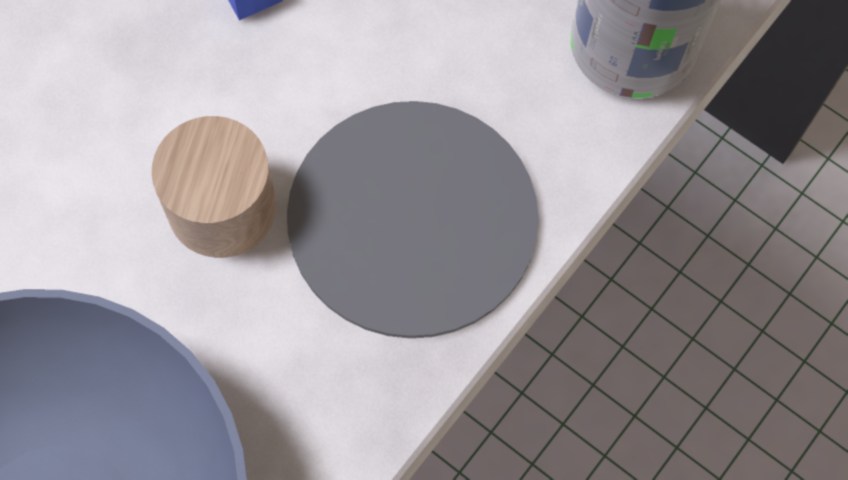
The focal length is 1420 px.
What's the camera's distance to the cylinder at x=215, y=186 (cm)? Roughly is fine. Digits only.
53

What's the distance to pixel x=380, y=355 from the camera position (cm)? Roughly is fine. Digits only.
55

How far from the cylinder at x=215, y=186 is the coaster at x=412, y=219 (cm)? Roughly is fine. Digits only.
8

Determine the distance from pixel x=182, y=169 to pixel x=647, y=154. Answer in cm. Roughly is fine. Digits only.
19

